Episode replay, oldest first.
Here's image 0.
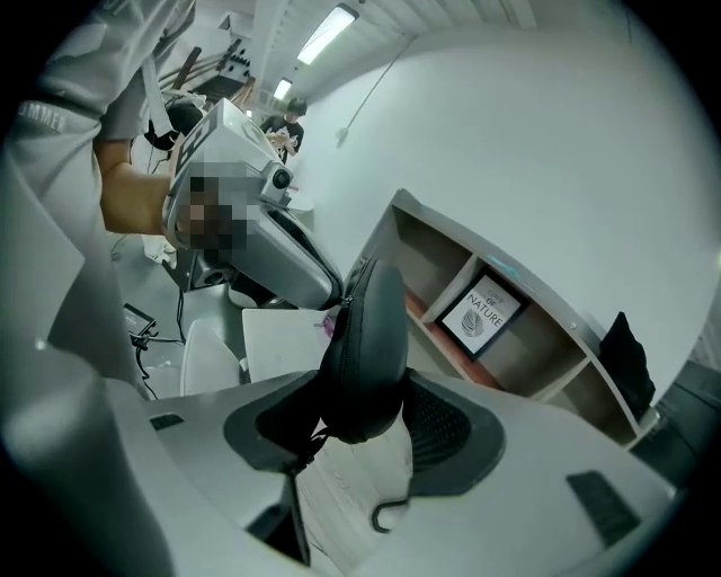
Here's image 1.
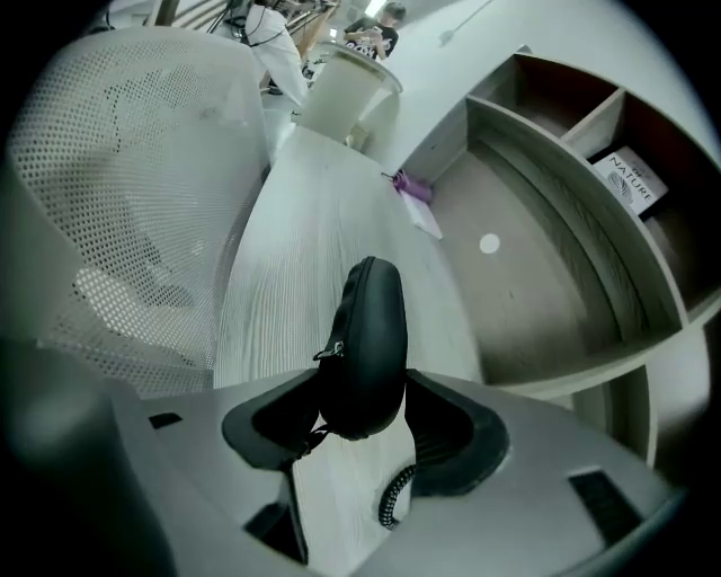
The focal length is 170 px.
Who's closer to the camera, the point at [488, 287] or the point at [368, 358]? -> Looking at the point at [488, 287] and the point at [368, 358], what sits nearer the lens is the point at [368, 358].
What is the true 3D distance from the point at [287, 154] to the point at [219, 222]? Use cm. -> Measured point to point, the point at [287, 154] and the point at [219, 222] are 19.4 cm apart.
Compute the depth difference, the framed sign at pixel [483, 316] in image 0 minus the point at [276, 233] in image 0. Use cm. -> From the viewpoint, the framed sign at pixel [483, 316] in image 0 is farther than the point at [276, 233] in image 0 by approximately 30.2 cm.
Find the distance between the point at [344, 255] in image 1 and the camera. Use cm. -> Measured from the camera, the point at [344, 255] in image 1 is 23.2 cm away.
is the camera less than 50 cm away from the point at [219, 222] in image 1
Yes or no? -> Yes
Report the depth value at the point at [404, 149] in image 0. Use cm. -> The point at [404, 149] in image 0 appears at a camera distance of 63.7 cm.
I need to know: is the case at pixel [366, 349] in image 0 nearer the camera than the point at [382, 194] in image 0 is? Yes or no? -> Yes
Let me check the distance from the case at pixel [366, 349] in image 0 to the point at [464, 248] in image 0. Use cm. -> In the real scene, the case at pixel [366, 349] in image 0 and the point at [464, 248] in image 0 are separated by 37.1 cm, point to point.
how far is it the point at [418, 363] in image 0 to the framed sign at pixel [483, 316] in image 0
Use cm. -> In the real scene, the point at [418, 363] in image 0 and the framed sign at pixel [483, 316] in image 0 are separated by 26.6 cm, point to point.
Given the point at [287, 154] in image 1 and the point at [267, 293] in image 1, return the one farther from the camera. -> Comparing how far the point at [287, 154] in image 1 and the point at [267, 293] in image 1 are from the camera, the farther is the point at [287, 154] in image 1.
